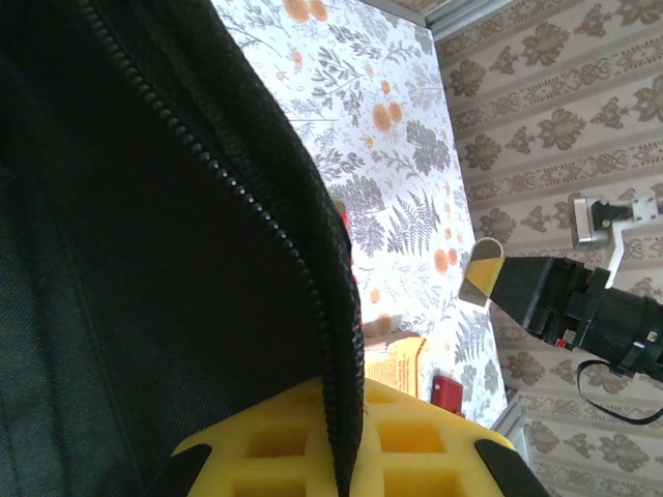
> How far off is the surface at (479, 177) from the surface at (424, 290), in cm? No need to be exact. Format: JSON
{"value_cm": 30}
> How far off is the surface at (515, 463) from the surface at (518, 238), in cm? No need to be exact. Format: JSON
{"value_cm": 75}
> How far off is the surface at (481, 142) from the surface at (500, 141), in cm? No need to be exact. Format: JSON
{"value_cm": 4}
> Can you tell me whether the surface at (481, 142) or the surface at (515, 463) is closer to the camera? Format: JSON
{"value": "surface at (515, 463)"}
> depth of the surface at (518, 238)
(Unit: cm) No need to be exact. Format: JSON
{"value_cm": 74}
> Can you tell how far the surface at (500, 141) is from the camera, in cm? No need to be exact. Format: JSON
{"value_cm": 73}
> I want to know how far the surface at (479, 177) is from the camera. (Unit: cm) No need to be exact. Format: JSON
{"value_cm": 77}
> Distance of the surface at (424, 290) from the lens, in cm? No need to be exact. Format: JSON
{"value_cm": 59}
